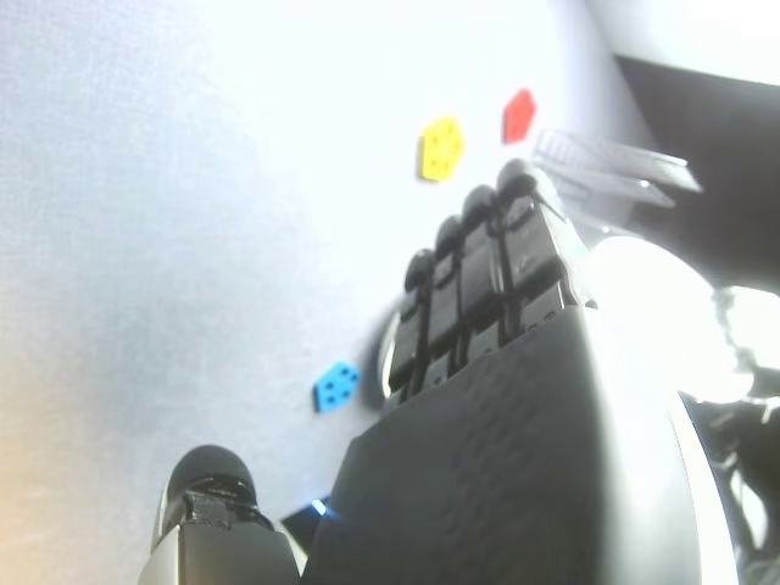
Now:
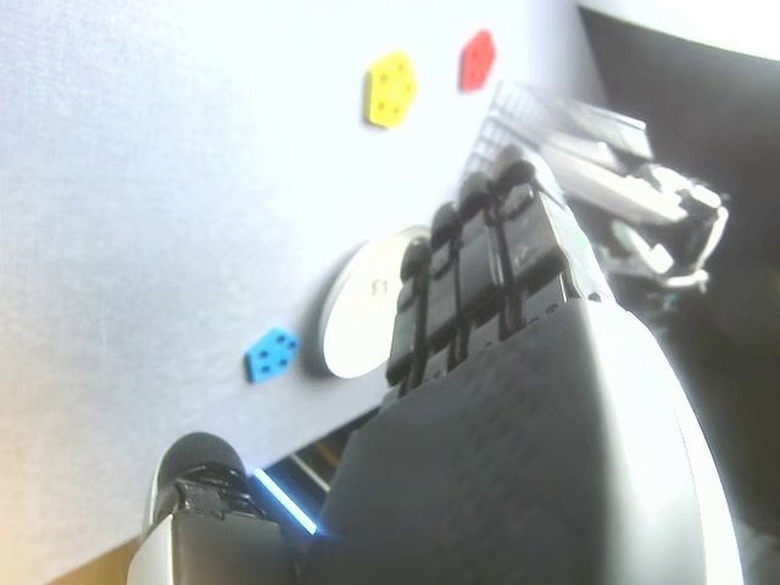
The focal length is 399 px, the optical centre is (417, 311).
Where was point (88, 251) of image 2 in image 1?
[197, 297]
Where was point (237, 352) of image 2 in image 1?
[307, 384]
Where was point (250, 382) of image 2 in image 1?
[317, 411]
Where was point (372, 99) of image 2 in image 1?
[425, 158]
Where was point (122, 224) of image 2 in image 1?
[223, 274]
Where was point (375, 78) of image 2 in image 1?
[428, 140]
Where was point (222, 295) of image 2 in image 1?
[297, 332]
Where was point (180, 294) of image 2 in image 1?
[265, 331]
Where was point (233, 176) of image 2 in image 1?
[310, 231]
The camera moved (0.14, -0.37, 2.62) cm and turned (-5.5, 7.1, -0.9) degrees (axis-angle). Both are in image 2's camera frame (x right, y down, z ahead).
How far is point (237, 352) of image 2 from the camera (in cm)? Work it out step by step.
In image 1: (307, 384)
Lens distortion: small
Corrected for the turn = (307, 384) rotated by (5.5, -7.1, 0.9) degrees = (253, 345)
Disparity in x = 253 - 237 = 16 px
Pixels from centre = 253 - 417 = -164 px
Depth = (focal length × move right - pixels from centre × move ahead) / disparity = (399 × 0.14 - (-164) × 2.62) / 16 = (55.86 - (-429.68)) / 16 = 485.54 / 16 = 30.3 cm
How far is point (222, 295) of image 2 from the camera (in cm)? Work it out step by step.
In image 1: (297, 332)
Lens distortion: small
Corrected for the turn = (297, 332) rotated by (5.5, -7.1, 0.9) degrees = (241, 291)
Disparity in x = 241 - 222 = 19 px
Pixels from centre = 241 - 417 = -176 px
Depth = (focal length × move right - pixels from centre × move ahead) / disparity = (399 × 0.14 - (-176) × 2.62) / 19 = (55.86 - (-461.12)) / 19 = 516.98 / 19 = 27.2 cm
